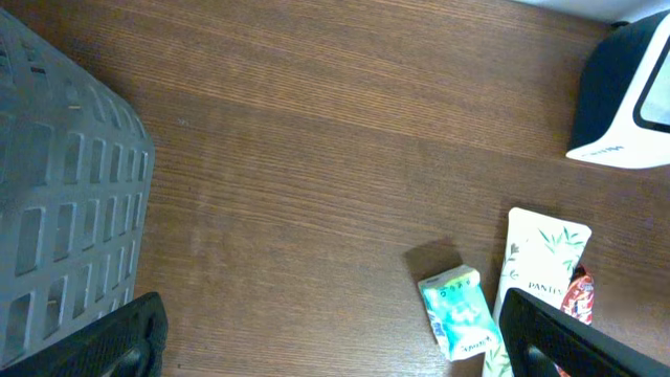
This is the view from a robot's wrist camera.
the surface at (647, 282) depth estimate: 35.3cm
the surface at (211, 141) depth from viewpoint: 31.0cm
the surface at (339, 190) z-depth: 32.2cm
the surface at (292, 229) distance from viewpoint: 31.8cm
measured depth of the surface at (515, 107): 33.7cm
